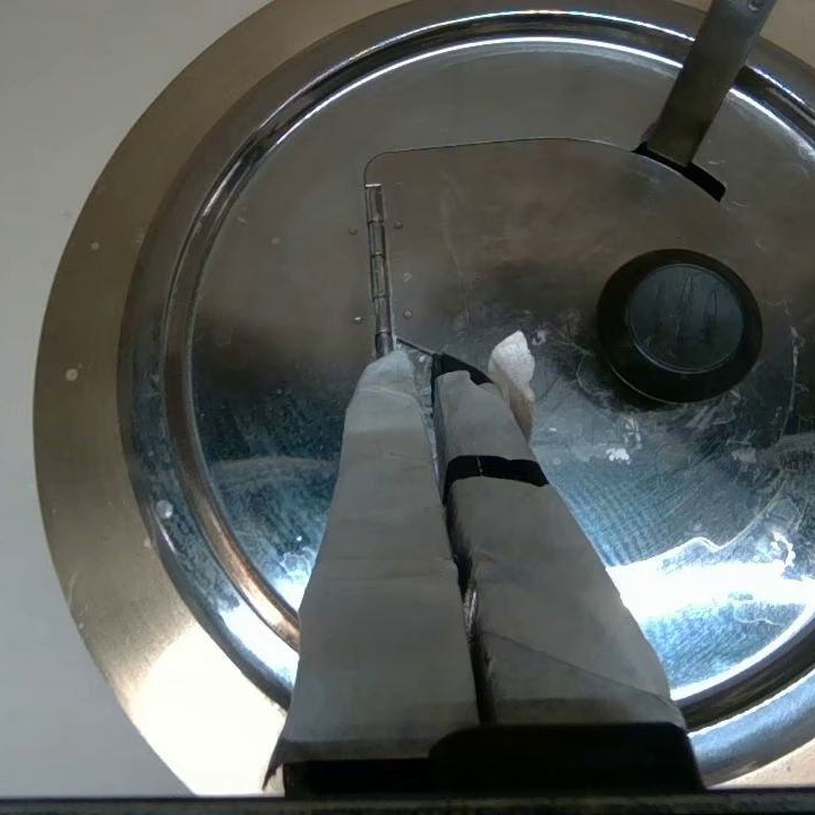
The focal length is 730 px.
Depth reading at the black knob in cm?
approximately 18.7 cm
width of the black knob in cm?
approximately 4.1 cm
